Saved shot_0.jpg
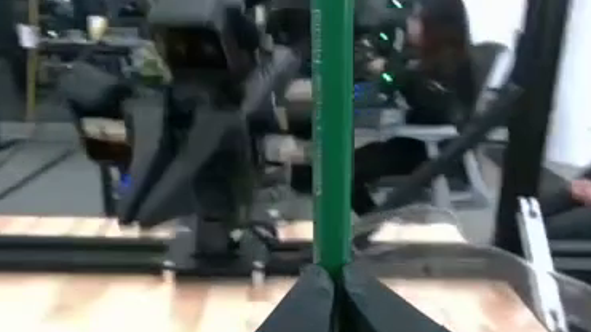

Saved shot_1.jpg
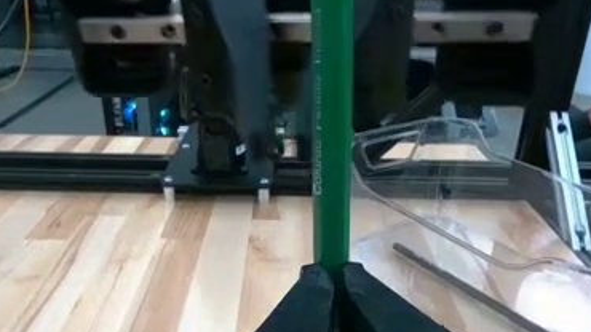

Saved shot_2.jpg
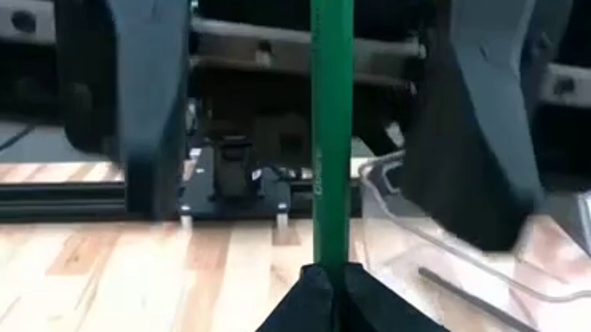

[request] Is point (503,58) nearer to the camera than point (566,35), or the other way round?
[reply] point (503,58)
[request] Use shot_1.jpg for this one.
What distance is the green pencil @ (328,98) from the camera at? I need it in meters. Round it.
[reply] 0.09
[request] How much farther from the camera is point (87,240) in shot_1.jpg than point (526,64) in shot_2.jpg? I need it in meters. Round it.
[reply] 0.38
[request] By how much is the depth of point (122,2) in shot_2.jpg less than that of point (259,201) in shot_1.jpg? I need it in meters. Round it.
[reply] 0.49
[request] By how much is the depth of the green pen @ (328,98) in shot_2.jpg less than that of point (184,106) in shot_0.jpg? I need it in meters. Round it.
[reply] 0.22
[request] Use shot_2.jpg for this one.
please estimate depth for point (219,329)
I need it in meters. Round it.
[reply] 0.42
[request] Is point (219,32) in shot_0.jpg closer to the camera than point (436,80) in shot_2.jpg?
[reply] no
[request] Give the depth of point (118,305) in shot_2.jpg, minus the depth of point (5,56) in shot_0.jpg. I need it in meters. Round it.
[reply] -3.84
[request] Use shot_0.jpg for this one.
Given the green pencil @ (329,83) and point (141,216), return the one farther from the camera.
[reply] point (141,216)
